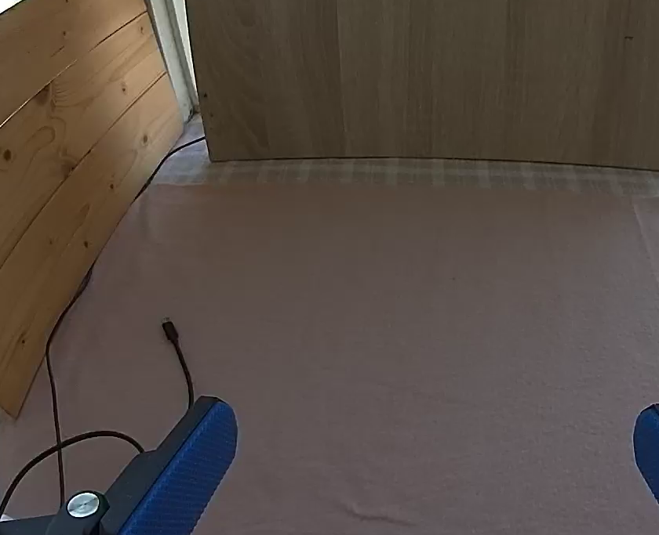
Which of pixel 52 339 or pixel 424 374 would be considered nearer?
pixel 424 374

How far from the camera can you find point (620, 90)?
410 mm

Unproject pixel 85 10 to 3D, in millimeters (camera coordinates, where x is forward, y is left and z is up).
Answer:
(428, 284, 271)

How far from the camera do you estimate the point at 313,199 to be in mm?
493

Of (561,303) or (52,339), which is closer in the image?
(561,303)

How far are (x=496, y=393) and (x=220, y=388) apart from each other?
206 mm

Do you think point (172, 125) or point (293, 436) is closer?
point (293, 436)

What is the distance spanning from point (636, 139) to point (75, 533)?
560 millimetres

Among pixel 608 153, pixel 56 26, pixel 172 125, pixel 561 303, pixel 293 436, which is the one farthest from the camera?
pixel 172 125

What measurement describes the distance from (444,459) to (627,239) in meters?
0.274

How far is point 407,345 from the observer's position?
14.06 inches

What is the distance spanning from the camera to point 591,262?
378 mm

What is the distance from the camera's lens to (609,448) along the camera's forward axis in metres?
0.268

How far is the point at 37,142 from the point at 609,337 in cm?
53.5

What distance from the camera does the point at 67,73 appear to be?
42.1 cm

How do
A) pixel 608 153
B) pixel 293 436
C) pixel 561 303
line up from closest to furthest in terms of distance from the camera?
pixel 293 436
pixel 561 303
pixel 608 153

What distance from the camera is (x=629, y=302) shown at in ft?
1.121

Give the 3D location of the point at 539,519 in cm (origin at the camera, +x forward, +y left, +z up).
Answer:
(24.9, -12.2, -15.9)

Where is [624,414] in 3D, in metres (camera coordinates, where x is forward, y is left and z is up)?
(0.280, -0.202, -0.107)

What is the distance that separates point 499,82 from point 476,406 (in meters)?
0.323

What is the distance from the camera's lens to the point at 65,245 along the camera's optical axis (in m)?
0.441

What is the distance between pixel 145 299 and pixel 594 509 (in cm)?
40.6

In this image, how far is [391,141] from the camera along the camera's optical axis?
1.681ft
